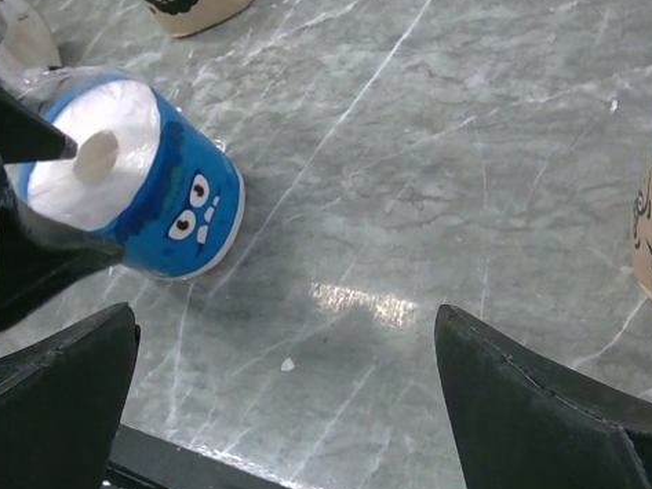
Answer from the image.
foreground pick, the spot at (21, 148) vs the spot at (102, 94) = the spot at (21, 148)
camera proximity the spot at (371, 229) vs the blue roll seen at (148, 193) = the blue roll seen at (148, 193)
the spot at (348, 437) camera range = 0.330 m
